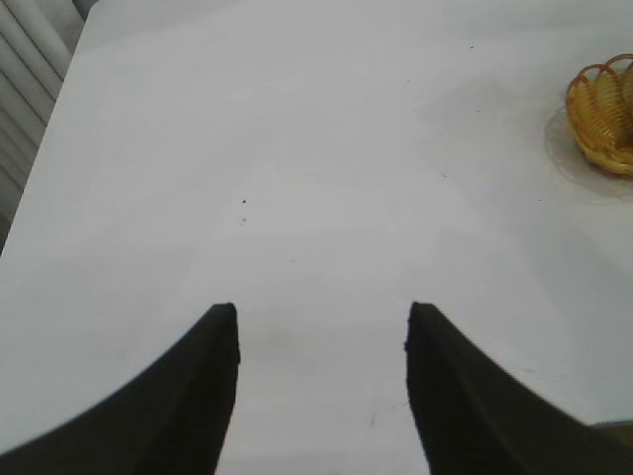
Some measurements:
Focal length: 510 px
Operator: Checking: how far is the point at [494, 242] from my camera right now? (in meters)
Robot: 0.398 m.
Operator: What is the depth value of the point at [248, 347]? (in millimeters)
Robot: 364 mm.
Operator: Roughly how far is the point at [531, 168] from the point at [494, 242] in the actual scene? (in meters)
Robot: 0.085 m.
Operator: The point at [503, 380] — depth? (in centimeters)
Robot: 8.7 cm.
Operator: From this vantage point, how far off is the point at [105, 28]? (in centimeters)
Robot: 59.6 cm.
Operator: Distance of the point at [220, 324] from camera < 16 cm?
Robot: Yes.
